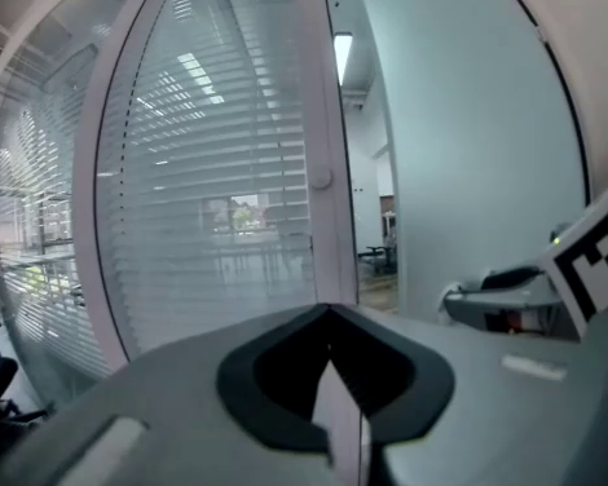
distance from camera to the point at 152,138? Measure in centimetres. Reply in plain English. The range from the camera to the point at 152,138 is 23.7 cm.
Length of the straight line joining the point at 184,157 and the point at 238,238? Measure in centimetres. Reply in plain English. The actual distance between the point at 184,157 and the point at 238,238 is close to 14.5 cm.
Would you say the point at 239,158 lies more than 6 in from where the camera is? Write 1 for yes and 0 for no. 1
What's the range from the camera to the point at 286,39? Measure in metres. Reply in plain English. The camera is separated from the point at 286,39 by 0.202 m.
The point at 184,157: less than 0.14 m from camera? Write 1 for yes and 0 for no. 0
